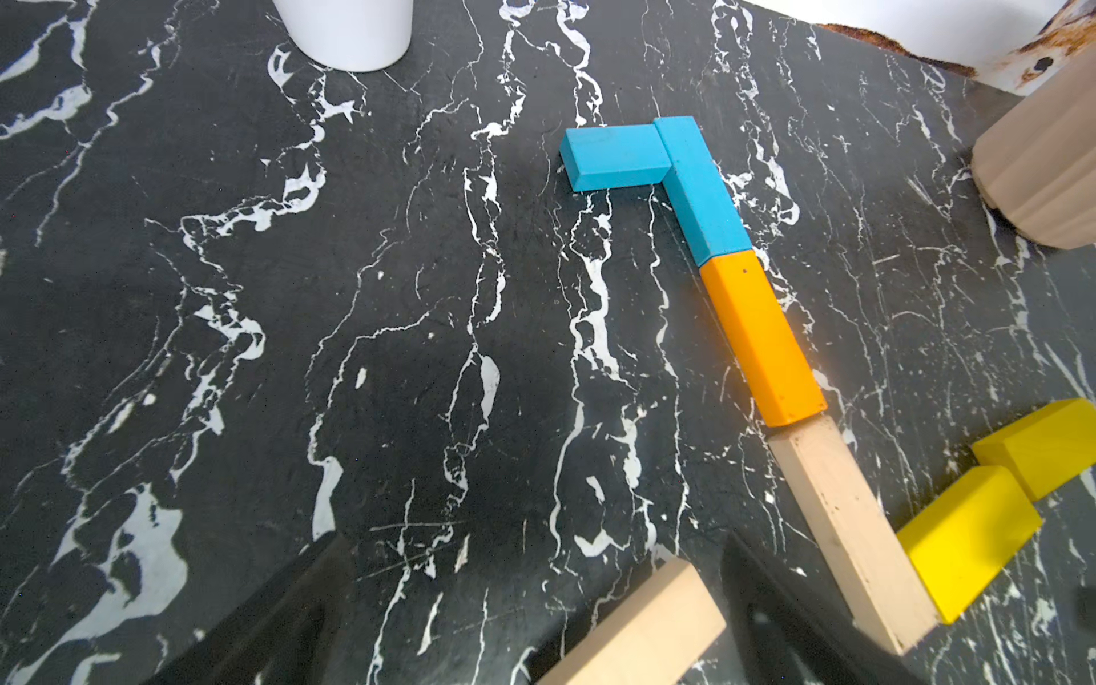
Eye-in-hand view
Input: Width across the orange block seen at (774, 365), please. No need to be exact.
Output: about 3 cm
